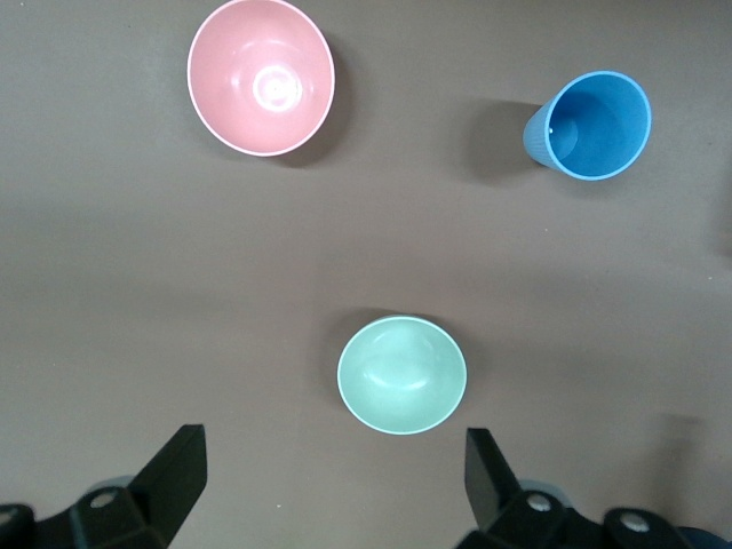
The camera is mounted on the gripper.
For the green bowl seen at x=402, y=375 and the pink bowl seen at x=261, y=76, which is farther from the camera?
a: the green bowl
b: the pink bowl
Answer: a
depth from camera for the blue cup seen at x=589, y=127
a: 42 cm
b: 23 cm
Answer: a
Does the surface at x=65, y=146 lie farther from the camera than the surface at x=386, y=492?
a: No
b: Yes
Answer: a
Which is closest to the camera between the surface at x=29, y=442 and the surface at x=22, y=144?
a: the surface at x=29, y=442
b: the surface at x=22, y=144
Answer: b
